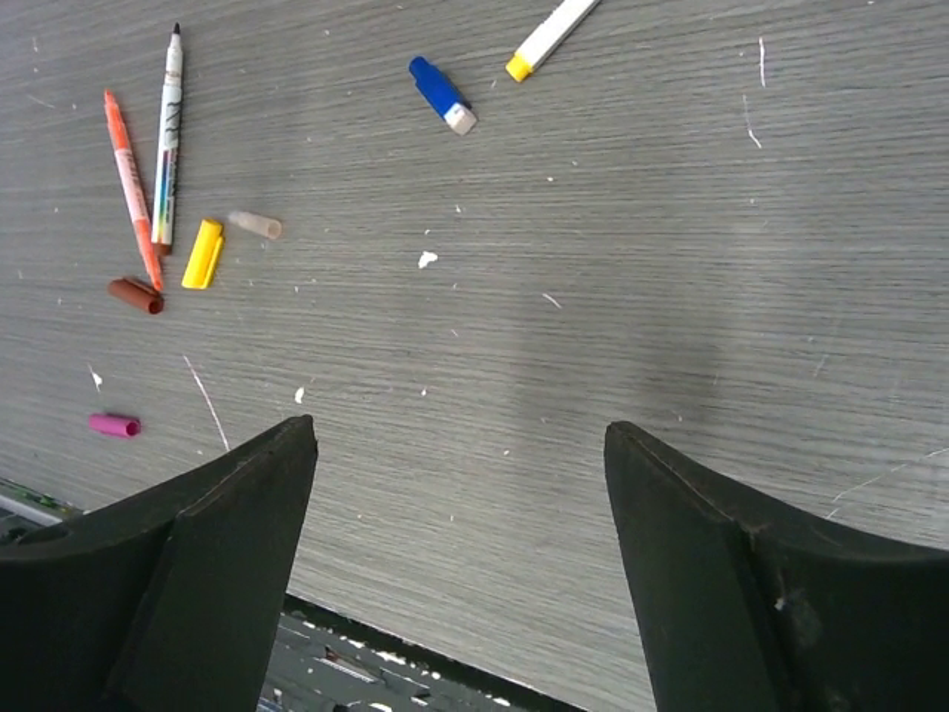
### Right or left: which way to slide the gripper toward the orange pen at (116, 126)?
left

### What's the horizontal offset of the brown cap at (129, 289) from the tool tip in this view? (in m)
left 0.211m

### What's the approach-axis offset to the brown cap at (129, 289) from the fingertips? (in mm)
188mm

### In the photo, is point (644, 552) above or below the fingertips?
below

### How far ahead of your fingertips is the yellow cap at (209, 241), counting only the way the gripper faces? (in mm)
183mm

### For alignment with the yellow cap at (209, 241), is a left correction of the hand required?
yep

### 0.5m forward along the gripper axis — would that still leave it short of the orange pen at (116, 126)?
nope

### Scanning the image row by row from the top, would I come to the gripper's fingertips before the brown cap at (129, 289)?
nope

